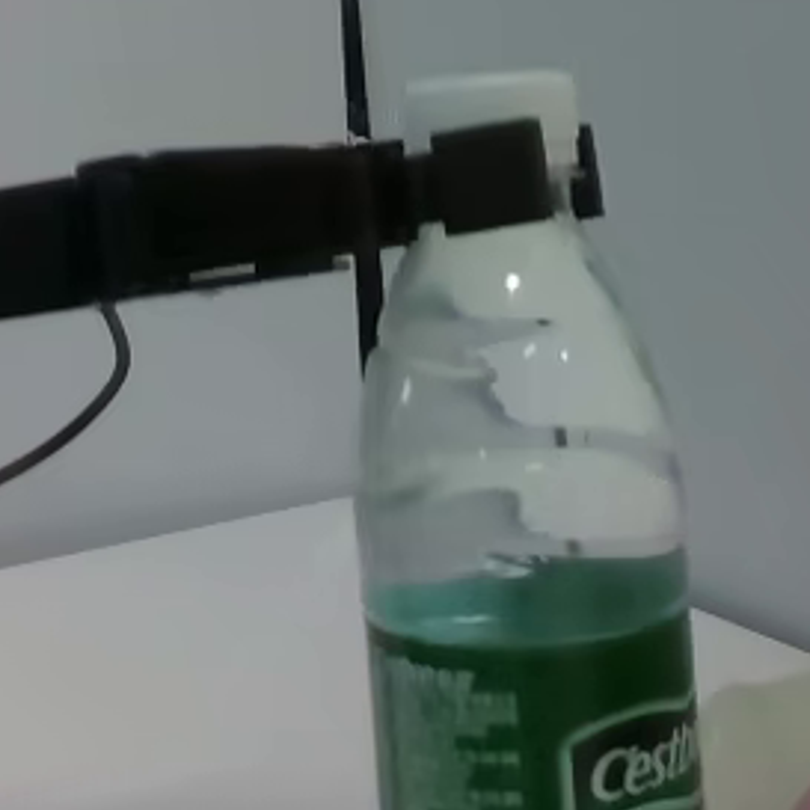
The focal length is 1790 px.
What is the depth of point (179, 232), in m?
0.305
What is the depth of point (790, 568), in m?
0.667
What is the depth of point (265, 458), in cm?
88.4
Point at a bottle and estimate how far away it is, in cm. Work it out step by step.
Pixel: (517, 502)
Edge pixels: (359, 481), (676, 460)
Apparent size = √((676 - 359)² + (481 - 460)²) = 318 px
True size ≈ 5.5 cm
Distance = focal length · true size / apparent size = 1790 · 5.5 / 318 = 31.0 cm
